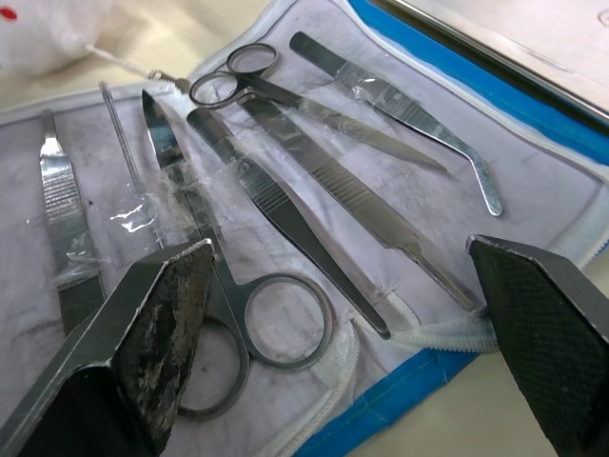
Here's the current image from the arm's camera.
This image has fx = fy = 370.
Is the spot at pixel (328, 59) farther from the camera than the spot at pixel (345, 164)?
yes
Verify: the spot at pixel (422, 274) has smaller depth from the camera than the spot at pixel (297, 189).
yes
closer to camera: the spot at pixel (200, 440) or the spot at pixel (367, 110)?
the spot at pixel (200, 440)
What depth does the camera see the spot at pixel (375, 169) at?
118 mm
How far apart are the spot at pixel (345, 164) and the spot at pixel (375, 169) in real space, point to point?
10 mm
